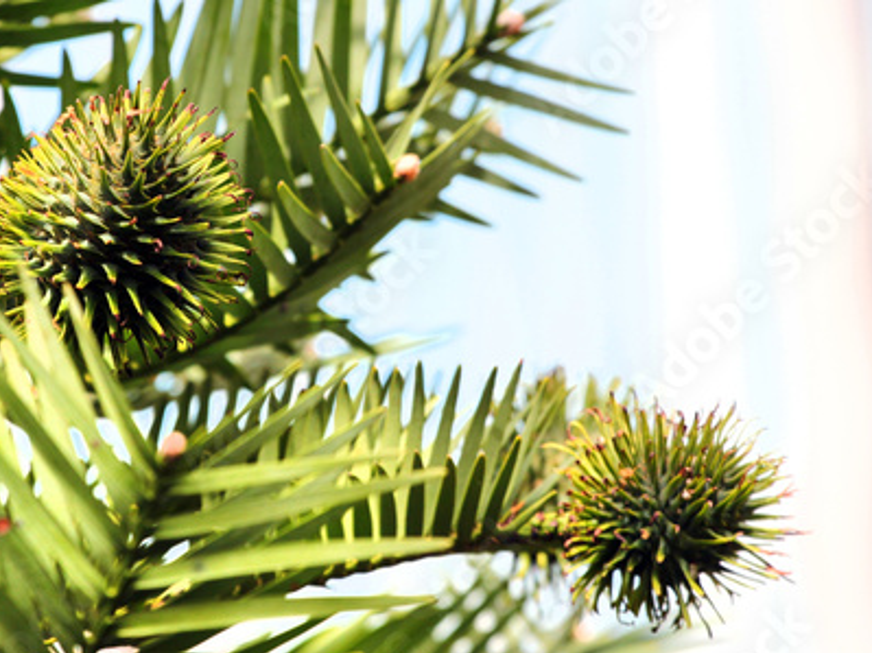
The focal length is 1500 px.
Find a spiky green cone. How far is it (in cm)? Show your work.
Position in the image: (125, 221)
Opposite edges: (36, 145), (224, 304)
Size in the image = √((224 - 36)² + (304 - 145)²) = 246 px
Actual size ≈ 7.6 cm
Distance = focal length · actual size / size in the image = 1500 · 7.6 / 246 = 46.3 cm
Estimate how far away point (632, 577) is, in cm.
52.4
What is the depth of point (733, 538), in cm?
51.1
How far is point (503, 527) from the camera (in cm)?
55.4
